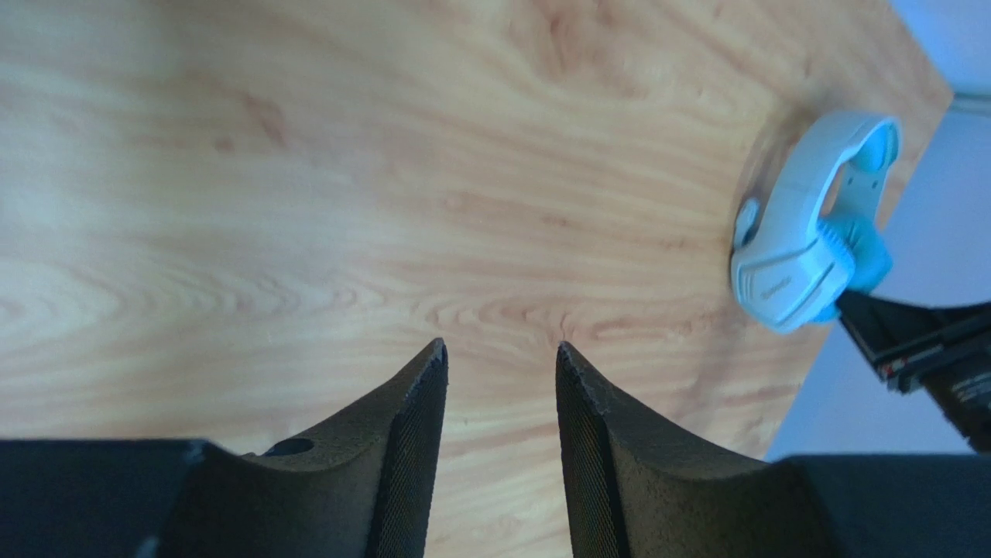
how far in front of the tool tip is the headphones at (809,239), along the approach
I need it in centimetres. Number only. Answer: 22.3
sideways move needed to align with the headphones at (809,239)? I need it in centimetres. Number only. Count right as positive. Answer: 26.0
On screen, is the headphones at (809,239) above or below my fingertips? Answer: above
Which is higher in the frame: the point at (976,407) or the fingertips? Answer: the fingertips
